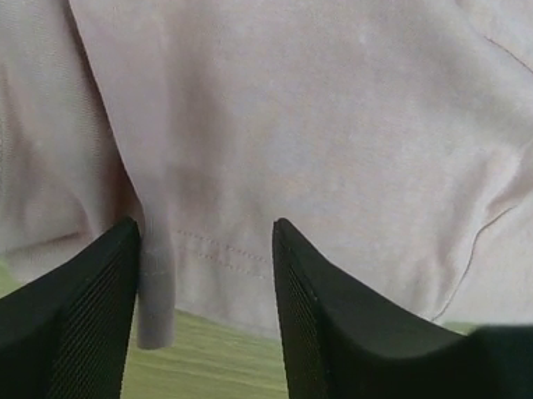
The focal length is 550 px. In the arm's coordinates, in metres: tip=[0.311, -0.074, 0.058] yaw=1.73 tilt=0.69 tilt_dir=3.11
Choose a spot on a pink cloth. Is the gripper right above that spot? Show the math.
Pink cloth: pixel (235, 102)
Going straight down, the gripper lands at: (191, 191)
Error right in the image: about 0.013 m
Error up in the image: about 0.030 m
Image right, in the arm's axes = (cos(yaw), sin(yaw)) = (cos(1.73), sin(1.73)) = (-0.159, 0.987)
Image up, in the arm's axes = (-sin(yaw), cos(yaw)) = (-0.987, -0.159)
Move = error right * image right + error up * image up = 0.013 * (-0.159, 0.987) + 0.030 * (-0.987, -0.159) = (-0.032, 0.008) m
New position = tip + move = (0.311, -0.074) + (-0.032, 0.008) = (0.279, -0.066) m
Distance to move = sqrt((-0.032)^2 + 0.008^2) = 0.033 m
Lined up (within 0.02 m)? 0.033 >= 0.02, so no
